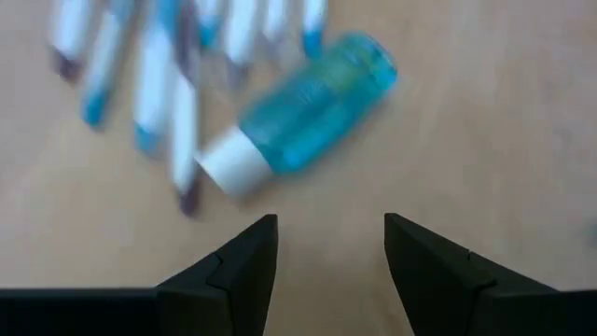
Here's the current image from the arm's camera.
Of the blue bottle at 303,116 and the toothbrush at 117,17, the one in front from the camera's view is the blue bottle.
